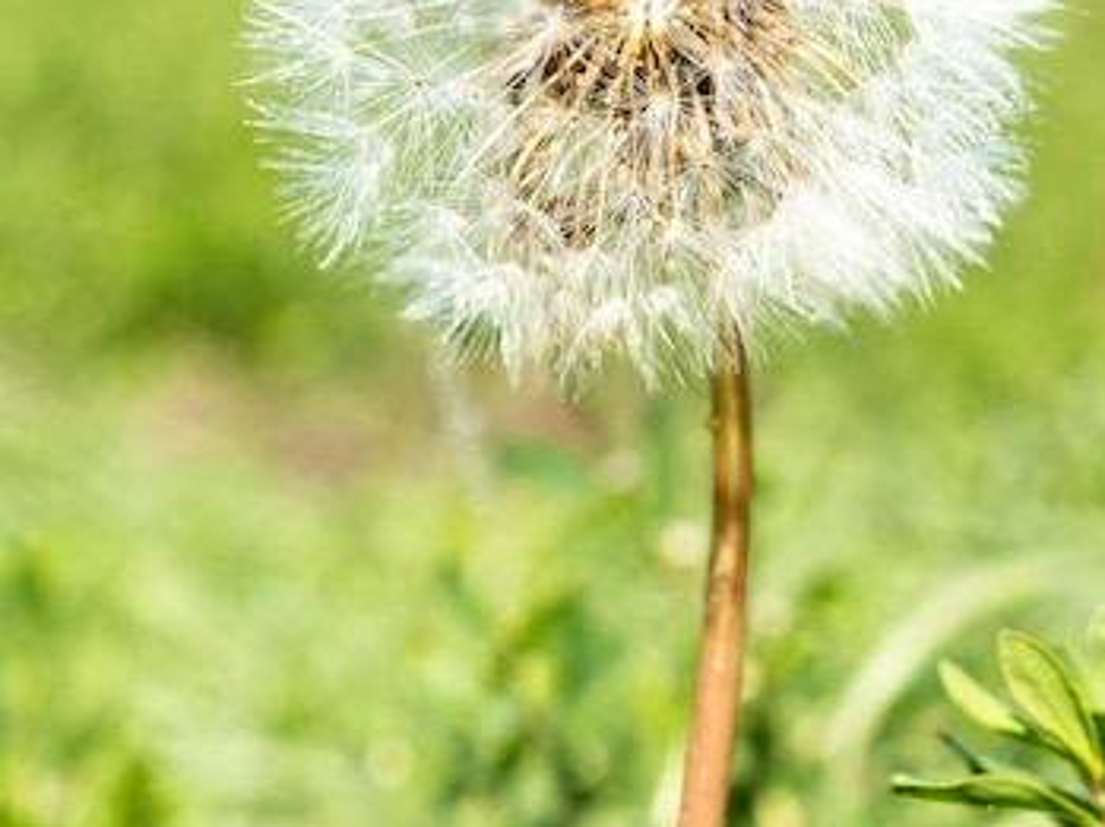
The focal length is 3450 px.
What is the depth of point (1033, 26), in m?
0.224
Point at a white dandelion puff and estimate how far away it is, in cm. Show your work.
Position in the image: (647, 33)
Edges: (254, 26), (1040, 33)
Size in the image = sqrt((1040 - 254)**2 + (33 - 26)**2) = 786 px
Actual size ~ 5.0 cm
Depth = focal length * actual size / size in the image = 3450 * 5.0 / 786 = 21.9 cm
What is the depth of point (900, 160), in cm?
21.5
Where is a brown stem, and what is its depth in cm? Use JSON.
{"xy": [704, 758], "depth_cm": 18.6}
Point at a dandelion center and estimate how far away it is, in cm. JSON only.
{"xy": [650, 77], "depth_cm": 20.8}
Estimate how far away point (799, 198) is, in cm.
20.8
